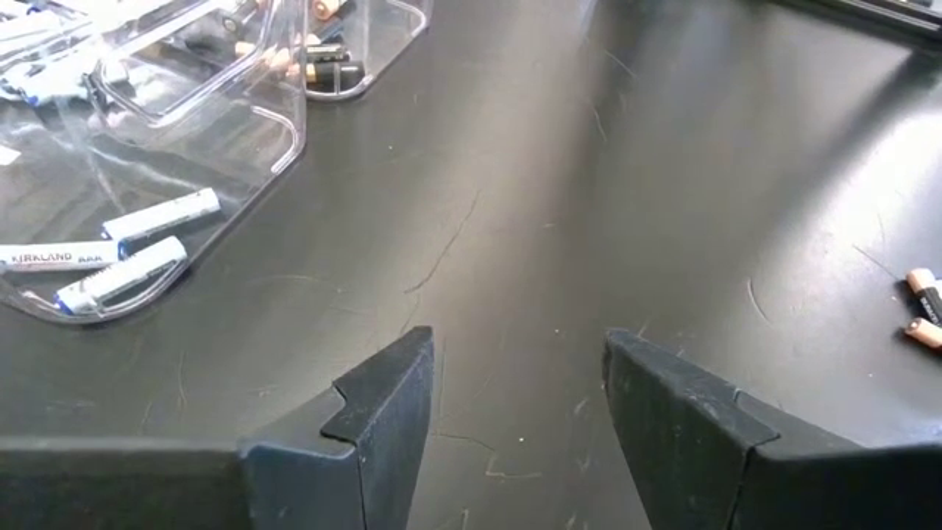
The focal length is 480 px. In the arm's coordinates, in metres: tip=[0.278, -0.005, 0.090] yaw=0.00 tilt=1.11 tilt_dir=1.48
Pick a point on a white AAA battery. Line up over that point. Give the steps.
White AAA battery: pixel (61, 256)
Spot straight below the gripper: (460, 481)
Offset right in the image ≈ -0.162 m
Offset up in the image ≈ 0.067 m
Image right, in the arm's axes = (cos(yaw), sin(yaw)) = (cos(0.00), sin(0.00)) = (1.000, 0.000)
Image up, in the arm's axes = (-sin(yaw), cos(yaw)) = (0.000, 1.000)
Move = offset right · image right + offset up · image up = -0.162 · (1.000, 0.000) + 0.067 · (0.000, 1.000) = (-0.162, 0.067) m
New position = tip + move = (0.278, -0.005) + (-0.162, 0.067) = (0.116, 0.062) m
Distance to move = √((-0.162)² + 0.067²) = 0.175 m
Lined up before moving (within 0.02 m)? 0.175 ≥ 0.02, so no
